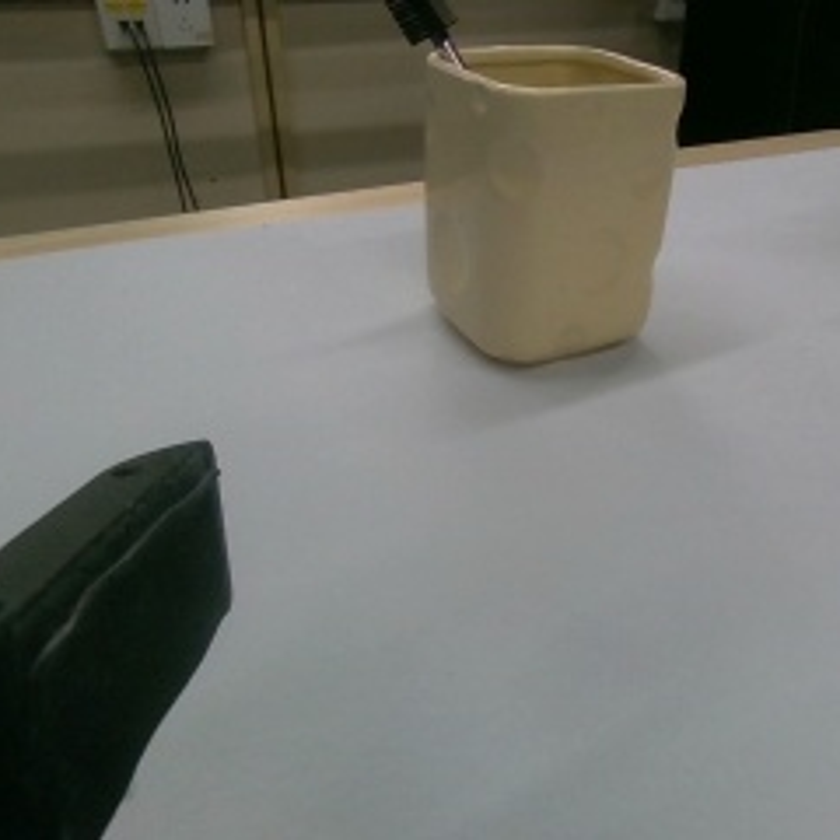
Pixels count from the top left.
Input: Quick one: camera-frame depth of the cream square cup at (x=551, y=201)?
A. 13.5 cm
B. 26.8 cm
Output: B. 26.8 cm
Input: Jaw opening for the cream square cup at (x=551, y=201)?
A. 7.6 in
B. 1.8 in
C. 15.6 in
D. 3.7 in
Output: D. 3.7 in
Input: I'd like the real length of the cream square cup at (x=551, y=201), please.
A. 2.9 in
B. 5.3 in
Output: B. 5.3 in
